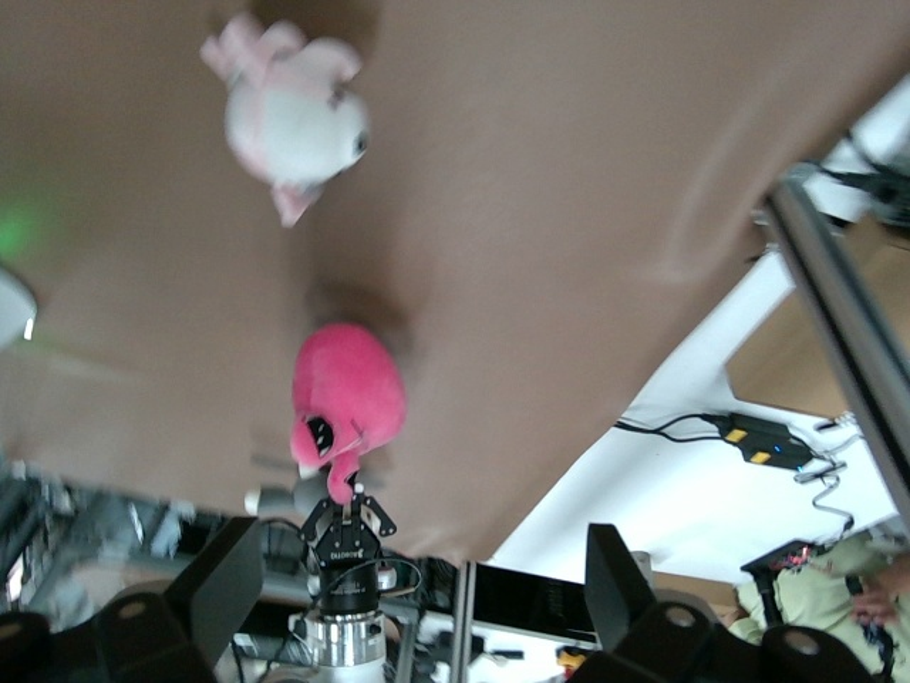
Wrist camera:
Could a parallel gripper set to 12 inches close around the hot-pink toy? Return a boolean.
True
The hot-pink toy and the puppy plush: which of them is farther from the lens?
The hot-pink toy
Not the pixel distance, the real one: how far is the puppy plush at pixel (290, 120) from the hot-pink toy at pixel (347, 397)?
13.1 inches
